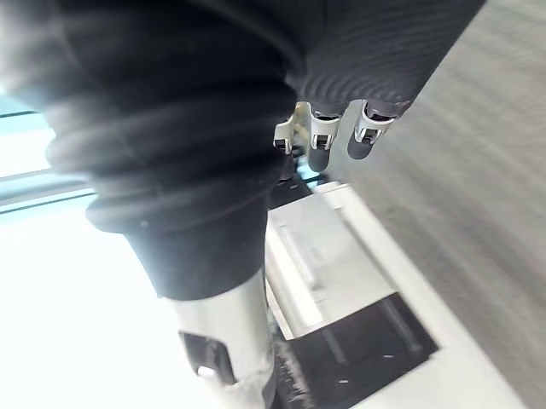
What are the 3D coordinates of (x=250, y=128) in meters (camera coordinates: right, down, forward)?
(-0.004, -0.021, 0.061)

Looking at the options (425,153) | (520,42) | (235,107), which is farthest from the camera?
(425,153)

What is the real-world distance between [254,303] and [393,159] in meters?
0.913

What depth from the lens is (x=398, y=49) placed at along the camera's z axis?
0.232 feet

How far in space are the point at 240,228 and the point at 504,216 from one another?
2.613 feet

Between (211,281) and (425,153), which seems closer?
(211,281)

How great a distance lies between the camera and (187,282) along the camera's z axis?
6.2 centimetres

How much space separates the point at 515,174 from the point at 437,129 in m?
0.208

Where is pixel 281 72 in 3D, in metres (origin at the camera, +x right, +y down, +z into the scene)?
(0.004, -0.036, 0.065)

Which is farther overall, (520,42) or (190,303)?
(520,42)

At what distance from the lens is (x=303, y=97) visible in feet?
0.302

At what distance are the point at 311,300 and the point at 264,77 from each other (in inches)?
19.96

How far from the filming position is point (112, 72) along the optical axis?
0.145 feet

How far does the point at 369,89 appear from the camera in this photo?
88 millimetres

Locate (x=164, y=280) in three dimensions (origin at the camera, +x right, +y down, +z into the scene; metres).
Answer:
(-0.025, 0.016, 0.063)

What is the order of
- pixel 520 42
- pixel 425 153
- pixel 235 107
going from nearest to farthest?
pixel 235 107 → pixel 520 42 → pixel 425 153

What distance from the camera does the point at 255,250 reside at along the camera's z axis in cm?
6.9

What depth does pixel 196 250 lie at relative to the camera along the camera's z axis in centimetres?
6.0

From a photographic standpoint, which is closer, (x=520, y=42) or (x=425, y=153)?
(x=520, y=42)

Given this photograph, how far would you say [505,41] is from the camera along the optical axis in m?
0.502

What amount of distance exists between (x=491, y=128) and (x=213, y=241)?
0.761m

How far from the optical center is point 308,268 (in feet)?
1.787

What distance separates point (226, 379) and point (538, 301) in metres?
0.860
